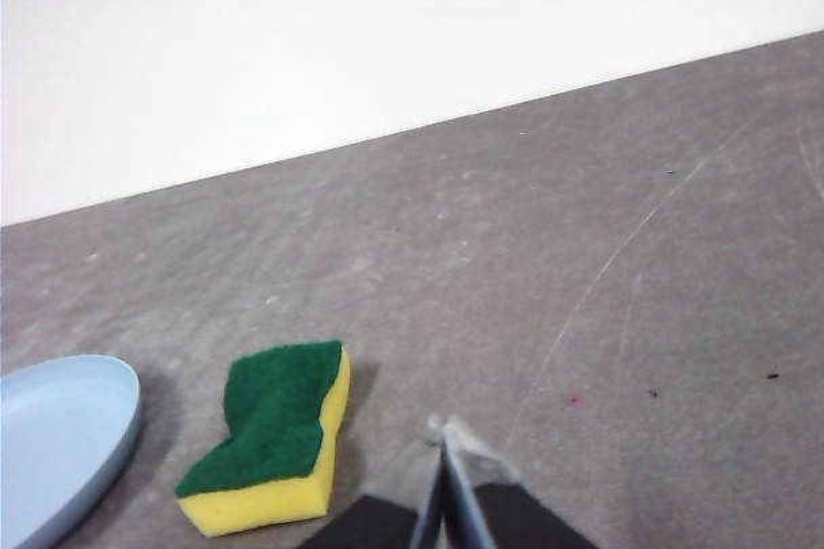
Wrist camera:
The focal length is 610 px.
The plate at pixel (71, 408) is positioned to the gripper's left.
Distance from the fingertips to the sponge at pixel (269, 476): 6.3 inches.
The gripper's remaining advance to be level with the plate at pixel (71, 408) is 9.7 inches.
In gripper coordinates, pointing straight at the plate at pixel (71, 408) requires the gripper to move down.
